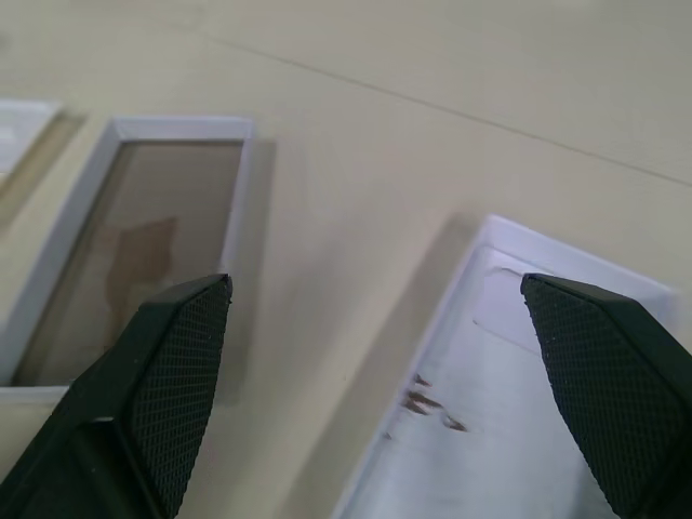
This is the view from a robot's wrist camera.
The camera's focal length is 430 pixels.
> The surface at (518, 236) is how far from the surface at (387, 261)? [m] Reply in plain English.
The real-world distance between the surface at (387, 261) and the surface at (518, 236) is approximately 0.068 m.
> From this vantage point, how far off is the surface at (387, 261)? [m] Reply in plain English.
From the lens, the surface at (387, 261) is about 0.218 m away.
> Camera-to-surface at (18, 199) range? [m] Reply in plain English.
The surface at (18, 199) is at a depth of 0.244 m.
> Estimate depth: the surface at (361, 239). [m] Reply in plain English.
The range from the camera to the surface at (361, 239) is 0.226 m.
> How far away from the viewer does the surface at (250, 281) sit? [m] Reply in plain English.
Along the camera's viewing axis, the surface at (250, 281) is 0.210 m out.
